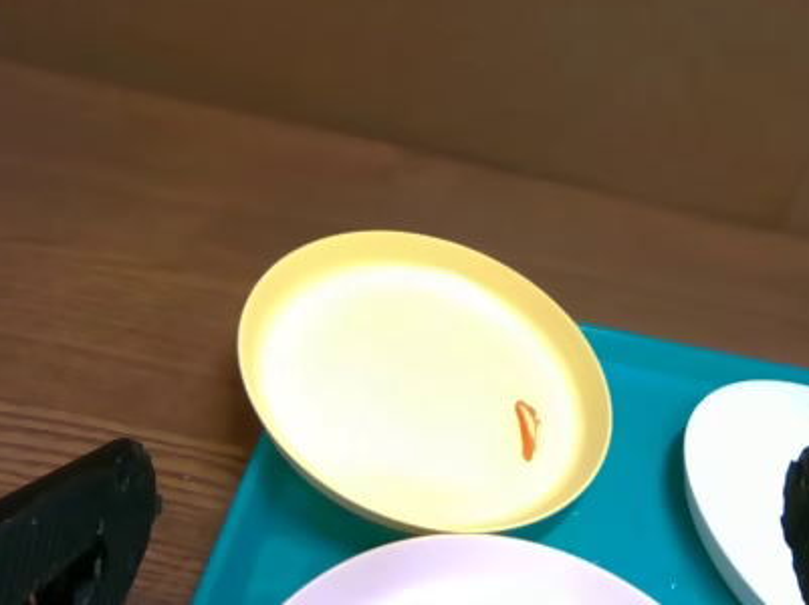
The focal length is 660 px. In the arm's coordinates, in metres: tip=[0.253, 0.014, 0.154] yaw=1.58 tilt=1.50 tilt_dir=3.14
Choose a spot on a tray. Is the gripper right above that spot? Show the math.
Tray: at (291, 533)
Where the gripper would land: below the picture
Offset right in the picture ≈ -0.033 m
Offset up in the picture ≈ 0.099 m
Picture right, in the arm's axes = (cos(yaw), sin(yaw)) = (cos(1.58), sin(1.58)) = (-0.009, 1.000)
Picture up, in the arm's axes = (-sin(yaw), cos(yaw)) = (-1.000, -0.009)
Move = offset right * picture right + offset up * picture up = -0.033 * (-0.009, 1.000) + 0.099 * (-1.000, -0.009) = (-0.099, -0.034) m
Goal = tip + move = (0.253, 0.014) + (-0.099, -0.034) = (0.154, -0.020) m
Length of the move = sqrt((-0.099)^2 + (-0.034)^2) = 0.105 m
Lined up (within 0.02 m)? 0.105 >= 0.02, so no
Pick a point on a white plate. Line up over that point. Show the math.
White plate: at (442, 567)
Where the gripper would land: below the picture
Offset right in the picture ≈ 0.025 m
Offset up in the picture ≈ 0.083 m
Picture right, in the arm's axes = (cos(yaw), sin(yaw)) = (cos(1.58), sin(1.58)) = (-0.009, 1.000)
Picture up, in the arm's axes = (-sin(yaw), cos(yaw)) = (-1.000, -0.009)
Move = offset right * picture right + offset up * picture up = 0.025 * (-0.009, 1.000) + 0.083 * (-1.000, -0.009) = (-0.083, 0.024) m
Goal = tip + move = (0.253, 0.014) + (-0.083, 0.024) = (0.170, 0.038) m
Length of the move = sqrt((-0.083)^2 + 0.024^2) = 0.086 m
Lined up already (within 0.02 m)? 0.086 >= 0.02, so no
